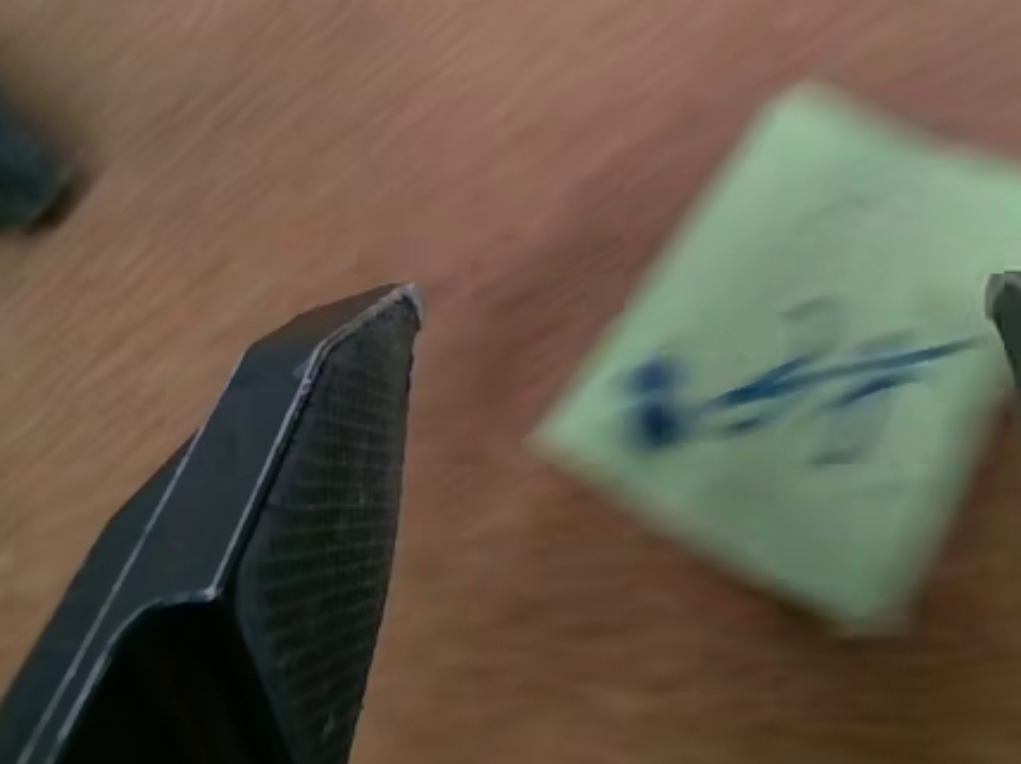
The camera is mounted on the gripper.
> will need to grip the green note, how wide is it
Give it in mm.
53 mm.
